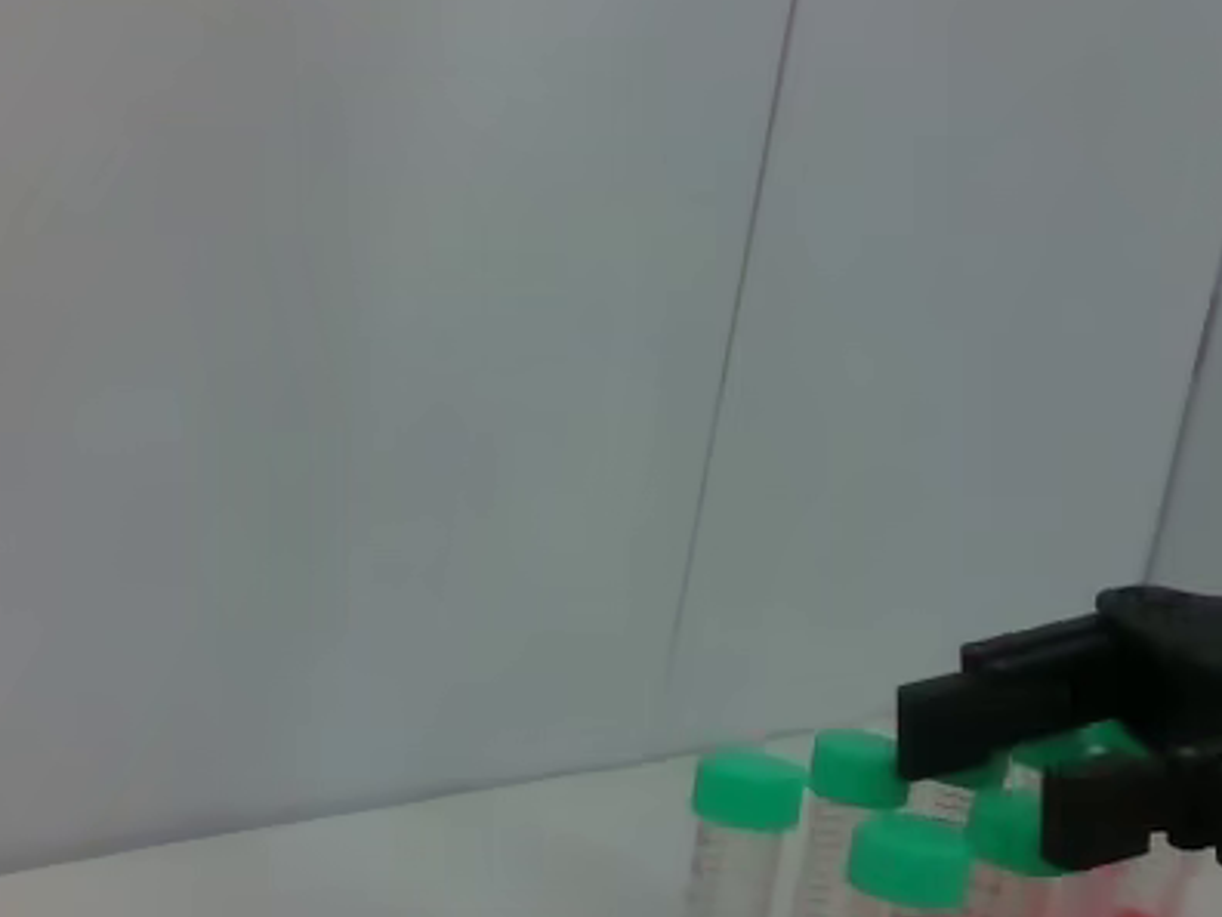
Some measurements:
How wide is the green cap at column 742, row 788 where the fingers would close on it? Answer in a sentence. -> The true width of the green cap at column 742, row 788 is 0.8in.
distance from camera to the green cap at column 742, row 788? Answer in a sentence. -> The depth at the green cap at column 742, row 788 is 13.5in.
